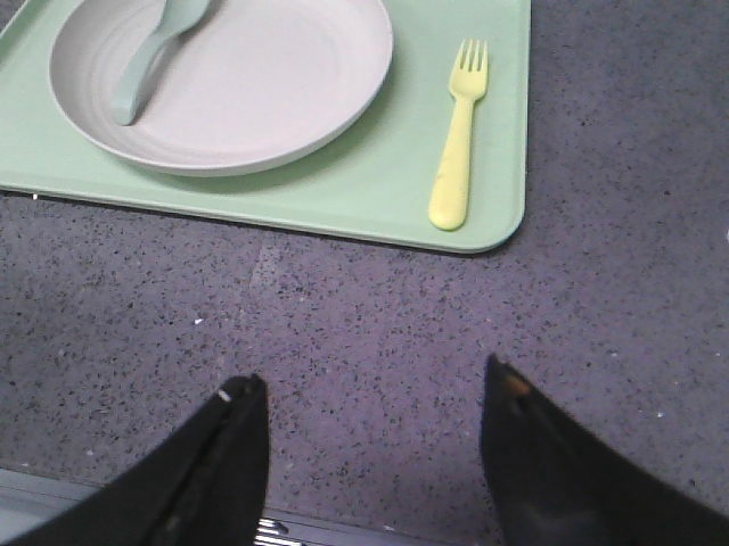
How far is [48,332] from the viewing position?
29.7 centimetres

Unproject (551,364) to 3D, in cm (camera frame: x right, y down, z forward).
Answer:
(9.7, 5.3, 28.6)

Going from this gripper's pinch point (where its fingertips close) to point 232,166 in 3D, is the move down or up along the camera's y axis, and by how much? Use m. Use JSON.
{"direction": "up", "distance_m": 0.084}

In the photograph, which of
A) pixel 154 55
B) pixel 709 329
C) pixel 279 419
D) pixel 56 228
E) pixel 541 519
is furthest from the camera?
pixel 154 55

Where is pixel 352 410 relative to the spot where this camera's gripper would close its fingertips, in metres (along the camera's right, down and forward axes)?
(-0.007, 0.042, 0.158)

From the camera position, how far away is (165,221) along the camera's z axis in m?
0.334

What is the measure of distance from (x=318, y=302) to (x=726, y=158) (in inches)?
10.72

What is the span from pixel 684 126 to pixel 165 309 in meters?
0.343

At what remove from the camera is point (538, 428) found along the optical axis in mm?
87

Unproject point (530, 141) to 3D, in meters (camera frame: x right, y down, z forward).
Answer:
(0.110, -0.077, 0.365)

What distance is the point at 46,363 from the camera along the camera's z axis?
0.288 m

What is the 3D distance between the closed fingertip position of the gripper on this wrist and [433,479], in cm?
16.0

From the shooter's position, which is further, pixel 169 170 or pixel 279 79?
pixel 279 79

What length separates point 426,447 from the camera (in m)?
0.265

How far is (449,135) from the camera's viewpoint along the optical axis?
357mm

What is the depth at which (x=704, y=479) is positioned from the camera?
10.14 inches

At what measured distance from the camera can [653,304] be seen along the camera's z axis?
0.304 m

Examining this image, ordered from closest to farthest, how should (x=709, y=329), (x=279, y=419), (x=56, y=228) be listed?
(x=279, y=419) < (x=709, y=329) < (x=56, y=228)

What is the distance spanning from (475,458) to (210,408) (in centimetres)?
19.6

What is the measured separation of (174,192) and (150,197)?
0.014m

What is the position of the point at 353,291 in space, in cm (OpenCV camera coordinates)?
(-0.4, 1.8, 30.8)

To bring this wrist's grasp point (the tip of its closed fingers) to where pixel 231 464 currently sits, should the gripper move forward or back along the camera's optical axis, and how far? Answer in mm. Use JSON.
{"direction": "back", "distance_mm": 25}

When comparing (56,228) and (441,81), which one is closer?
(56,228)

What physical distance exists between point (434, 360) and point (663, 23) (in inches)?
12.91

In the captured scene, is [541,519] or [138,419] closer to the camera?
[541,519]

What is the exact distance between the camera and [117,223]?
1.092 ft

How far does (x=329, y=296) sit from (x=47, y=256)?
163 millimetres
